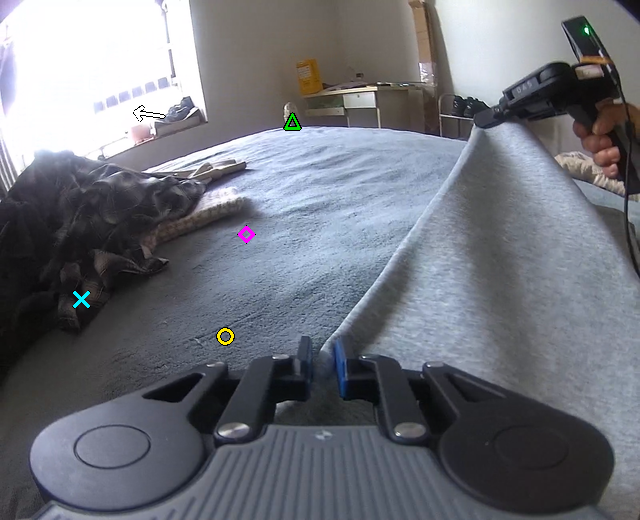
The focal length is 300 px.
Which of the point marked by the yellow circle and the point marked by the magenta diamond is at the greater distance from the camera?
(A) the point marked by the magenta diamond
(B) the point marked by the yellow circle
A
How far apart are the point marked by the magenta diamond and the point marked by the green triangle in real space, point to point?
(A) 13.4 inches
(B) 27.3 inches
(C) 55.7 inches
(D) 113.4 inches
C
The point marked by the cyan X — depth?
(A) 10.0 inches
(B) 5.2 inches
A
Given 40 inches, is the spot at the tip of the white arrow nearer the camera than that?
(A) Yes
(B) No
B
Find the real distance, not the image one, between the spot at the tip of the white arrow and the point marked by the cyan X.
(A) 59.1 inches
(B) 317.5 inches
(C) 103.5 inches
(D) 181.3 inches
C
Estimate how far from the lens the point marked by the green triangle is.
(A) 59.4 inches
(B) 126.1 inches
A
